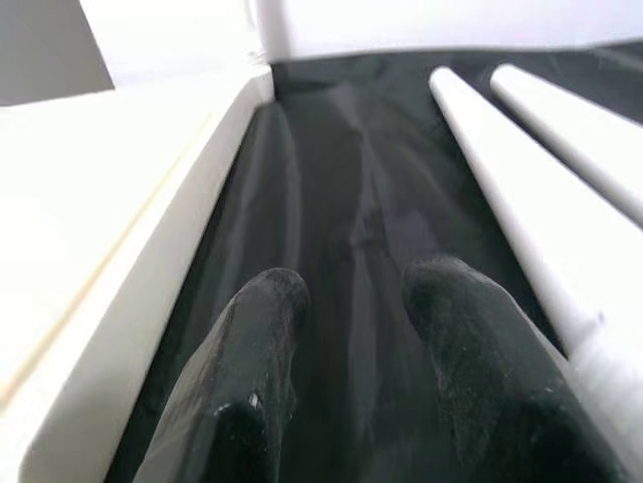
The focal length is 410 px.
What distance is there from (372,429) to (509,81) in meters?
0.284

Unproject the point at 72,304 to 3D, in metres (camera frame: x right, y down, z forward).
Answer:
(-0.079, 0.021, 0.129)

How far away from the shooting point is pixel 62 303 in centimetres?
12.9

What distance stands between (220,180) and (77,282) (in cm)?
13.2

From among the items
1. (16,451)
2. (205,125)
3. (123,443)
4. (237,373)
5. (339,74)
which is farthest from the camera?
(339,74)

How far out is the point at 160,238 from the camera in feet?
0.574

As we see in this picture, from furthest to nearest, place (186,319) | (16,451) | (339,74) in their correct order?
(339,74) > (186,319) > (16,451)

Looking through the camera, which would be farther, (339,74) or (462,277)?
(339,74)

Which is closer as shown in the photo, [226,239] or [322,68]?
[226,239]

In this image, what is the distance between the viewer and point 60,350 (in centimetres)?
11.1

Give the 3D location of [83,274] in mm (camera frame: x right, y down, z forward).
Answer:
(-86, 13, 147)

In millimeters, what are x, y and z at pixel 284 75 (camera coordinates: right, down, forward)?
(-39, -169, 427)

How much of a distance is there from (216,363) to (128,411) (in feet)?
0.292

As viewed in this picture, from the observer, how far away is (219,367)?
0.204ft

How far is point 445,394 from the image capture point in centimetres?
8.0

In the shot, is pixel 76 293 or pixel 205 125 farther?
pixel 205 125

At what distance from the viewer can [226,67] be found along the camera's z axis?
49.4 cm

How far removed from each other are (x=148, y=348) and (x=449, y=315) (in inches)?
4.52

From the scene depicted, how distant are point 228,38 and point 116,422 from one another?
458mm

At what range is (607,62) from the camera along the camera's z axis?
38.3 centimetres

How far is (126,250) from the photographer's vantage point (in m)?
0.158

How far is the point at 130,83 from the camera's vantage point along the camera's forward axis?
0.522m

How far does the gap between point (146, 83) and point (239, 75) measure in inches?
7.55
